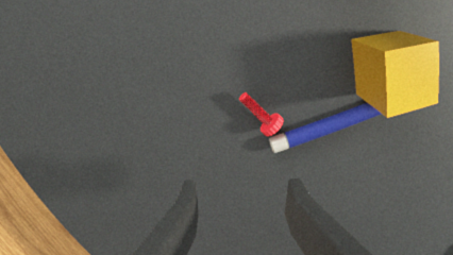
**Question:** how much left or right till im lined up with pixel 270,112
(Unit: m)
**Answer:** Right 0.019 m.

**Question:** how much left or right till im lined up with the block
(Unit: m)
**Answer:** Right 0.077 m.

**Question:** how much left or right till im lined up with the bolt
(Unit: m)
**Answer:** Right 0.017 m.

**Question:** how much left or right till im lined up with the pen
(Unit: m)
**Answer:** Right 0.051 m.

**Question:** What distance along the pointing axis separates the jaws from the pen? (Unit: m)
**Answer:** 0.042 m.

**Question:** Along the direction of approach, how far does the bolt lie ahead of the tips? (Unit: m)
**Answer:** 0.040 m.

**Question:** Tell me the distance between the camera and the block. (Unit: m)
**Answer:** 0.129 m.

**Question:** Distance from the jaw tips to pixel 270,112 along the approach axis? (Unit: m)
**Answer:** 0.050 m.

